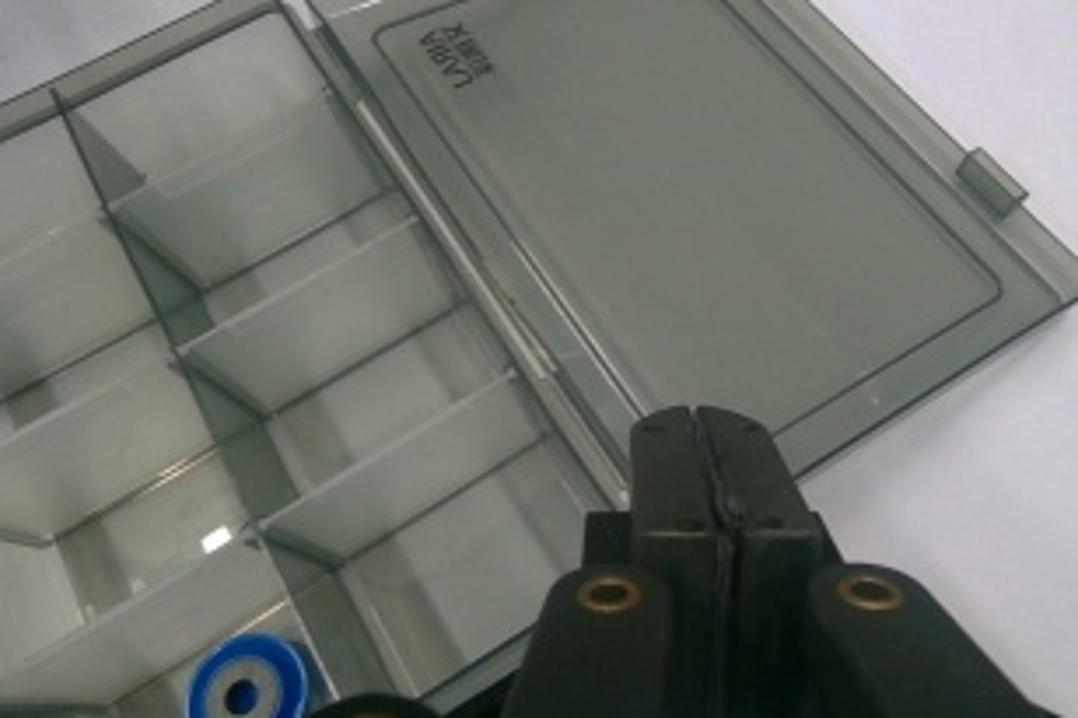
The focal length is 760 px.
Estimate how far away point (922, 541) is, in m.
0.189
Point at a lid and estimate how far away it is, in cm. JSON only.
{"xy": [754, 250], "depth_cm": 22.0}
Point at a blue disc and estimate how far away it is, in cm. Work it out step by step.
Pixel: (246, 691)
Opposite edges: (187, 698), (306, 698)
Apparent size = 306 − 187 = 119 px
Physical size ≈ 2.9 cm
Distance from the camera = focal length × physical size ÷ apparent size = 760 × 2.9 ÷ 119 = 18.5 cm
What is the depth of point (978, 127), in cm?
23.0
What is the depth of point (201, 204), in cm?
19.8
